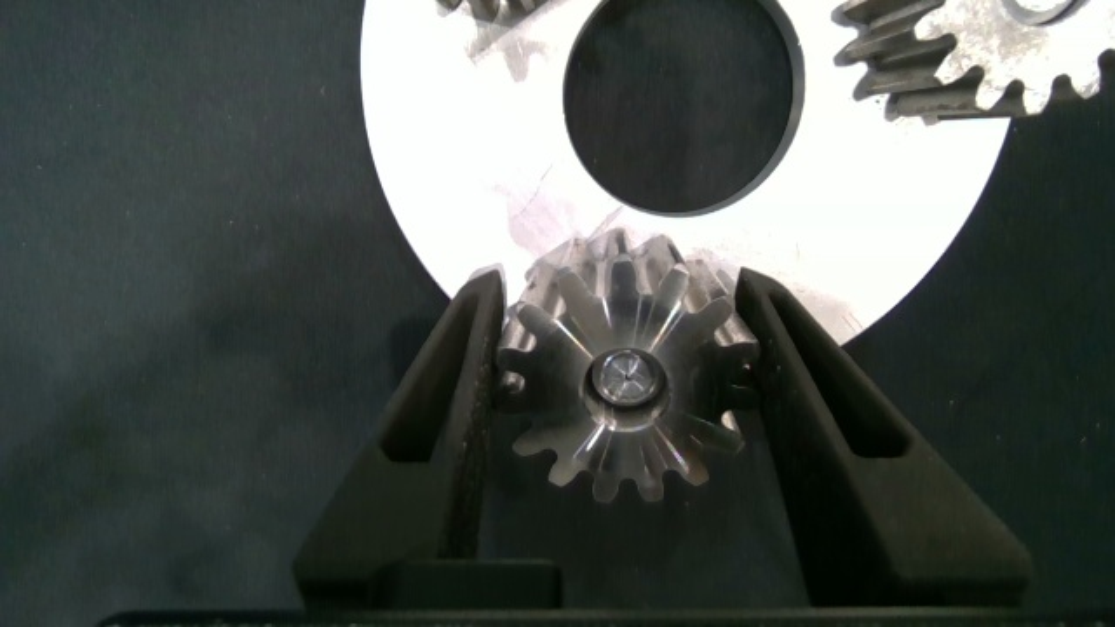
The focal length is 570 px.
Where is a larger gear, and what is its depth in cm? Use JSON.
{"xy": [629, 347], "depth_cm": 10.1}
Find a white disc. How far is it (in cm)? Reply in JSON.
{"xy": [845, 225], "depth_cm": 12.6}
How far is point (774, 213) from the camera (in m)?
0.127
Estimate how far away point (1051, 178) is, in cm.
12.6
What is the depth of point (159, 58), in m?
0.129
